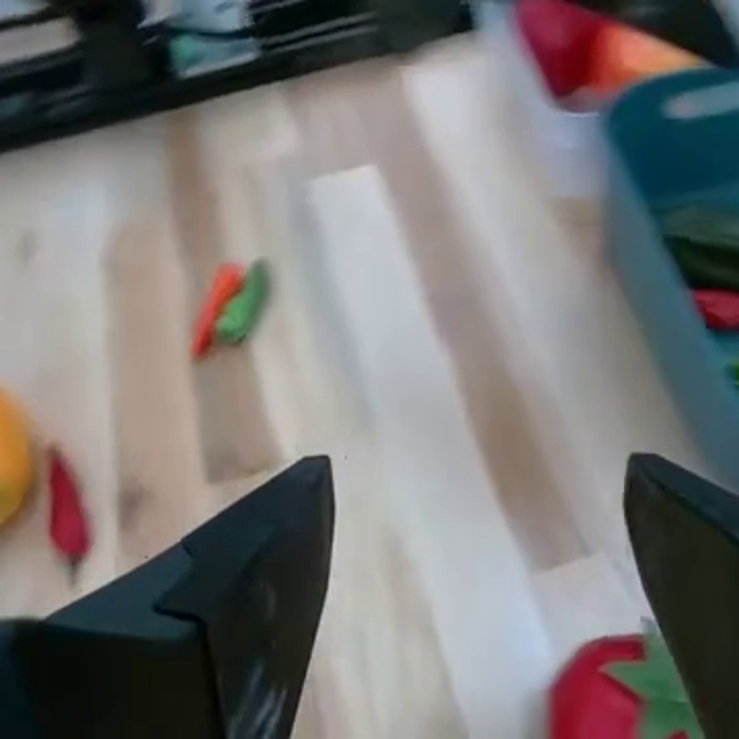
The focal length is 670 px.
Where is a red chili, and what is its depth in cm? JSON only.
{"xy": [70, 532], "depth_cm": 30.6}
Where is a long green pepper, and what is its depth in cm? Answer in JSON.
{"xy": [243, 308], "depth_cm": 35.9}
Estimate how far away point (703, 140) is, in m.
0.353
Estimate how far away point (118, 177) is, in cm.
43.6
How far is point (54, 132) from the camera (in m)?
0.455
